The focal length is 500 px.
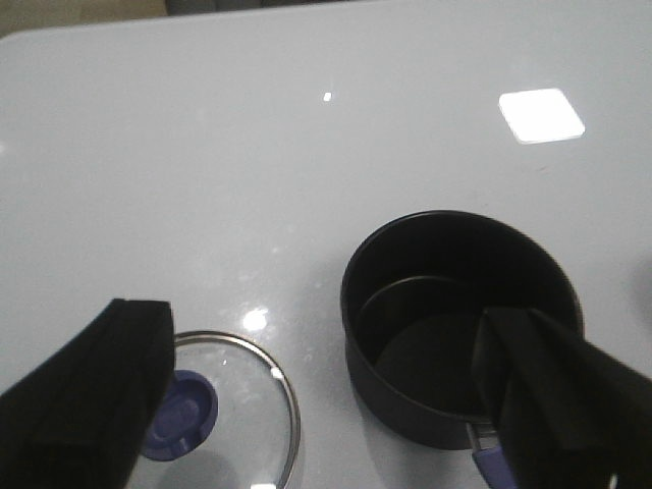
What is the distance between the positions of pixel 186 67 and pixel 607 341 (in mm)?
601

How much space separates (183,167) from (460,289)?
333mm

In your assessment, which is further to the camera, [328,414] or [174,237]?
[174,237]

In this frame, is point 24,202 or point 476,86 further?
point 476,86

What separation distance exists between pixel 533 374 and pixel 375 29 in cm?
74.4

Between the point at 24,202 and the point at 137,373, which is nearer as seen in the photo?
the point at 137,373

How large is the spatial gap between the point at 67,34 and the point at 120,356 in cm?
81.2

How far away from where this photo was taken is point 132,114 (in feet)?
2.084

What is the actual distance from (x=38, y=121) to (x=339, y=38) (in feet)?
1.384

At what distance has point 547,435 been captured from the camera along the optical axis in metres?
0.076

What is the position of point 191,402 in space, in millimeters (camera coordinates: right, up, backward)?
(-95, -126, -351)

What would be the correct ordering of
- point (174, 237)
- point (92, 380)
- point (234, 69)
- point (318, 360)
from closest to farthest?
point (92, 380) < point (318, 360) < point (174, 237) < point (234, 69)

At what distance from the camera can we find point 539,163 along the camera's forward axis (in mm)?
574

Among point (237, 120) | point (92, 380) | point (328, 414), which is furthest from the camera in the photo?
point (237, 120)

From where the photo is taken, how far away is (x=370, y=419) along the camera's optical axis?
0.393 metres

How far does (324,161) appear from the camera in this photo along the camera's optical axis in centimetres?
57.9

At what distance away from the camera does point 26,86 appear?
672 millimetres

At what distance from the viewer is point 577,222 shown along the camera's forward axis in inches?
20.40

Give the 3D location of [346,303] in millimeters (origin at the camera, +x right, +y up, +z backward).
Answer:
(14, -59, -360)

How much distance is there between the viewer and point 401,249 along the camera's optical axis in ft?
1.406

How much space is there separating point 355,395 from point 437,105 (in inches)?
15.51

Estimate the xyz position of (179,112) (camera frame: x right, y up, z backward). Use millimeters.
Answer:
(-187, 139, -638)

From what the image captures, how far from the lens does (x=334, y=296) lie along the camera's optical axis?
46.2 centimetres
